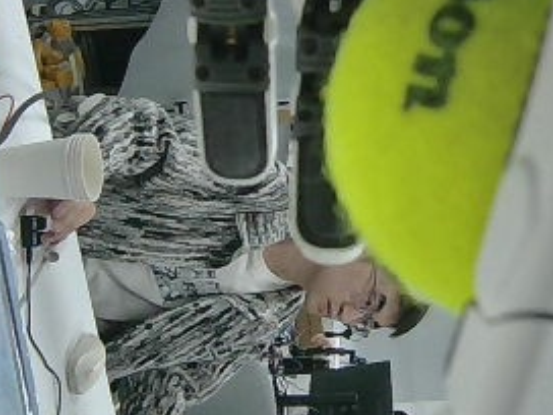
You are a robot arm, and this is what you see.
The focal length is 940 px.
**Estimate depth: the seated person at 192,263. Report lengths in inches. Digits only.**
68.3

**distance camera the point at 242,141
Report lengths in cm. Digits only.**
22.4

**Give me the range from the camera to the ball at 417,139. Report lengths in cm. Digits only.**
13.0

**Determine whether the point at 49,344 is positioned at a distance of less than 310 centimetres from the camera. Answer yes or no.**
yes

